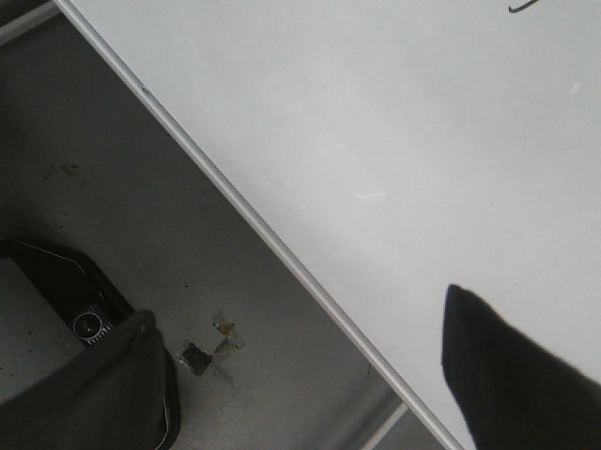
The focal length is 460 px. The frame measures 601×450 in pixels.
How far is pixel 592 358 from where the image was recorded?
0.337 meters

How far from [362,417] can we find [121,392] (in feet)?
3.701

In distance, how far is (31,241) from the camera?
0.985 metres

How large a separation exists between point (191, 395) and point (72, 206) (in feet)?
1.683

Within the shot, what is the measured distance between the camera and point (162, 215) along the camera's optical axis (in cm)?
112.3

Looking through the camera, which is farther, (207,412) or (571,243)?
(207,412)

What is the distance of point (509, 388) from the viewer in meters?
0.084

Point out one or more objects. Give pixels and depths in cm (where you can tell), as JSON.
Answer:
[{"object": "round dial", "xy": [88, 325], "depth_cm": 85.9}, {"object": "short dark stroke", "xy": [523, 6]}, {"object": "whiteboard", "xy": [375, 112], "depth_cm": 35.0}]

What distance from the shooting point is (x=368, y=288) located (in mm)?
418

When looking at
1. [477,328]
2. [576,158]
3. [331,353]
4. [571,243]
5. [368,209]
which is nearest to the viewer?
[477,328]

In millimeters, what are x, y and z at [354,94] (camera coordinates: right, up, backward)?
(43, 91, -352)

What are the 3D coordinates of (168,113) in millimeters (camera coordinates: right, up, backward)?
(-128, 99, -459)

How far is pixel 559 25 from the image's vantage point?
10.65 inches

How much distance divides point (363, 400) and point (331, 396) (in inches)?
3.23

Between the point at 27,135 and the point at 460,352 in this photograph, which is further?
the point at 27,135

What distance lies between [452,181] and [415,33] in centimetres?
10.7

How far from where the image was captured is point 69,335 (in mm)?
823

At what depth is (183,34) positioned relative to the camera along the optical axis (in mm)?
411
